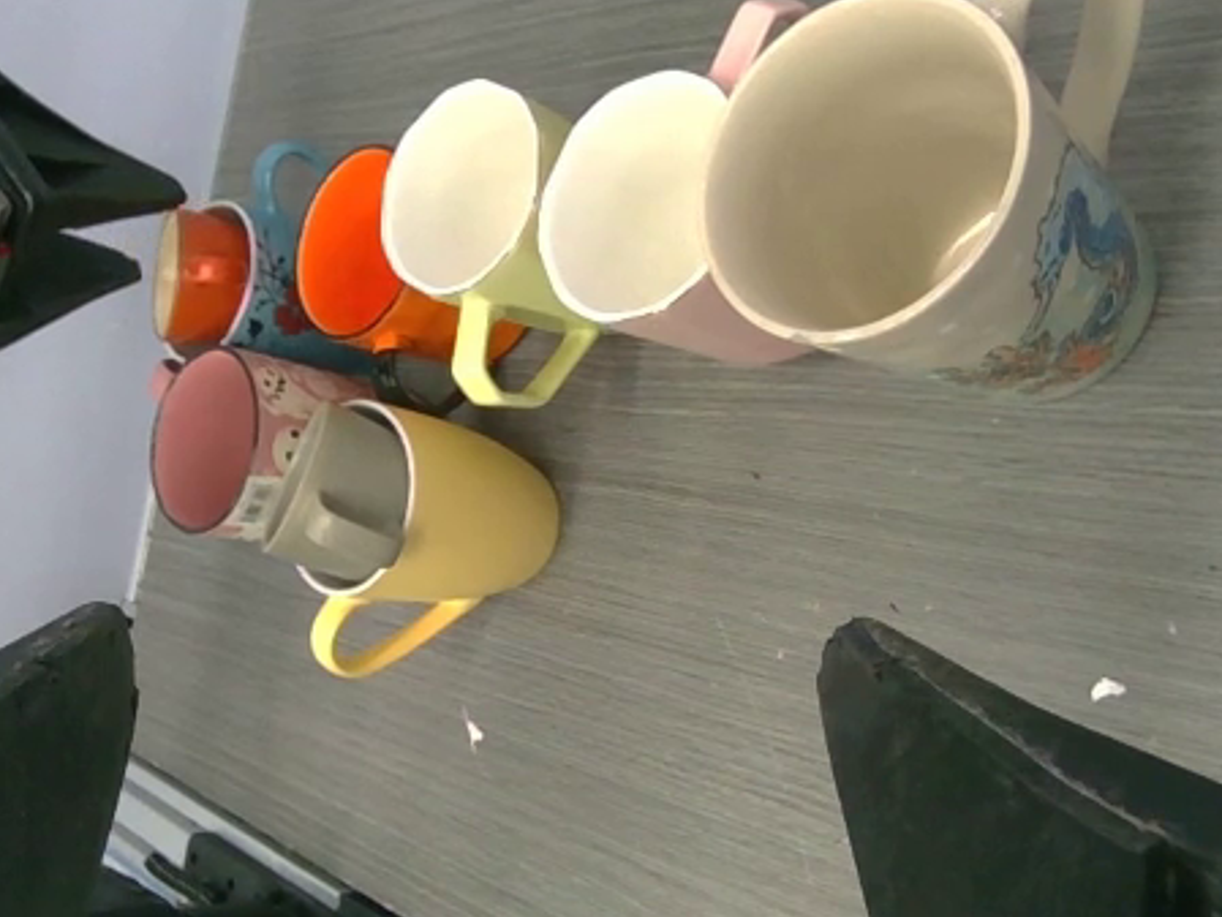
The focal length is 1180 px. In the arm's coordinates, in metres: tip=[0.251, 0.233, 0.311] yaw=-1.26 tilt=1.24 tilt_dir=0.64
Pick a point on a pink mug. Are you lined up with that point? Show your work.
Pink mug: at (243, 398)
Spot straight below the gripper: (1153, 723)
Offset right in the image: about -0.310 m
Offset up in the image: about 0.148 m
Image right, in the arm's axes = (cos(yaw), sin(yaw)) = (cos(-1.26), sin(-1.26)) = (0.306, -0.952)
Image up, in the arm's axes = (-sin(yaw), cos(yaw)) = (0.952, 0.306)
Move = offset right * image right + offset up * image up = -0.310 * (0.306, -0.952) + 0.148 * (0.952, 0.306) = (0.046, 0.340) m
Goal = tip + move = (0.251, 0.233) + (0.046, 0.340) = (0.297, 0.573) m
Length of the move = sqrt(0.046^2 + 0.340^2) = 0.343 m
Lined up (within 0.02 m)? 0.343 >= 0.02, so no
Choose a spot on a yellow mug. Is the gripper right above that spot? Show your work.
Yellow mug: at (483, 507)
Spot straight below the gripper: (1153, 723)
Offset right in the image: about -0.223 m
Offset up in the image: about 0.095 m
Image right, in the arm's axes = (cos(yaw), sin(yaw)) = (cos(-1.26), sin(-1.26)) = (0.306, -0.952)
Image up, in the arm's axes = (-sin(yaw), cos(yaw)) = (0.952, 0.306)
Move = offset right * image right + offset up * image up = -0.223 * (0.306, -0.952) + 0.095 * (0.952, 0.306) = (0.022, 0.241) m
Goal = tip + move = (0.251, 0.233) + (0.022, 0.241) = (0.273, 0.474) m
Length of the move = sqrt(0.022^2 + 0.241^2) = 0.242 m
Lined up (within 0.02 m)? 0.242 >= 0.02, so no
